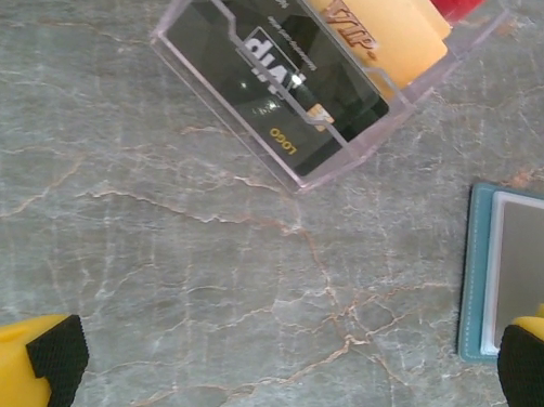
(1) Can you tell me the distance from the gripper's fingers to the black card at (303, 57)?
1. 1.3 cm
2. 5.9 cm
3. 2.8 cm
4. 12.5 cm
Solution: 4. 12.5 cm
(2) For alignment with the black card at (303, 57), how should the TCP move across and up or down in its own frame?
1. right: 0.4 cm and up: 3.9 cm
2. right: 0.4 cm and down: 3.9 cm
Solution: 1. right: 0.4 cm and up: 3.9 cm
